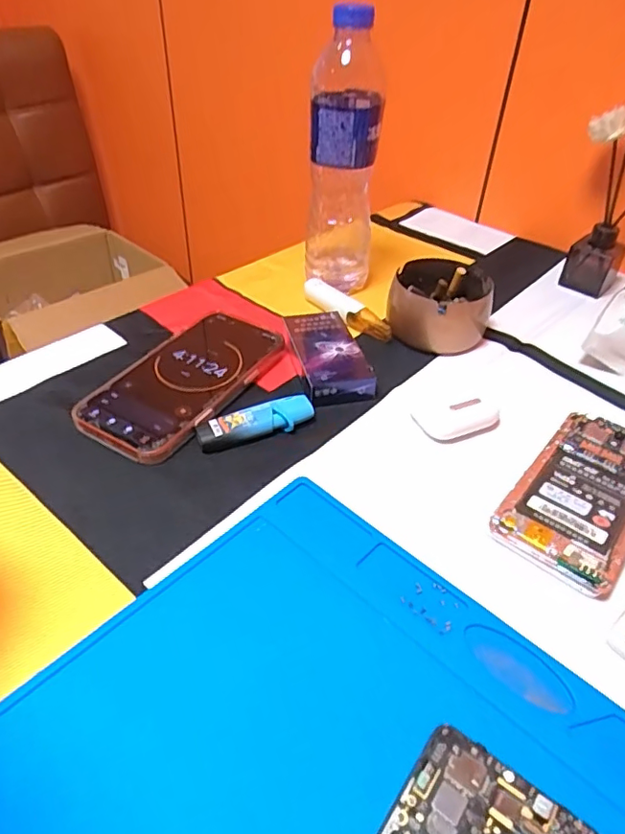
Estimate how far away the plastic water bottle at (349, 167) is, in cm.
49.4
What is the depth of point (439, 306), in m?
0.472
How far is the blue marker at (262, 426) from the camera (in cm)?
39.5
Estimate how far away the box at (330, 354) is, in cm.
45.2
